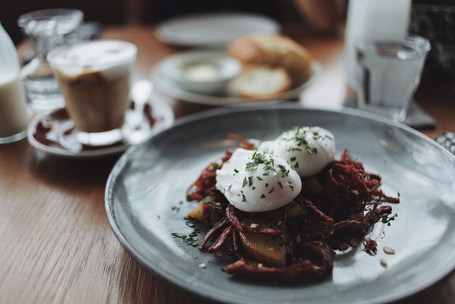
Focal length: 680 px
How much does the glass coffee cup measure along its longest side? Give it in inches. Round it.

Roughly 4 inches.

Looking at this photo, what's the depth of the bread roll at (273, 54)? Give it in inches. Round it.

Roughly 30 inches.

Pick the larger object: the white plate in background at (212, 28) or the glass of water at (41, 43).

The white plate in background.

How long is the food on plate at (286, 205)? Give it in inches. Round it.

Roughly 6 inches.

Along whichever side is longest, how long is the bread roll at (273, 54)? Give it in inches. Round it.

Roughly 4 inches.

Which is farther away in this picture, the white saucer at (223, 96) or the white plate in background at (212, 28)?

The white plate in background.

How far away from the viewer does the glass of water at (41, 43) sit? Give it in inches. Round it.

Roughly 27 inches.

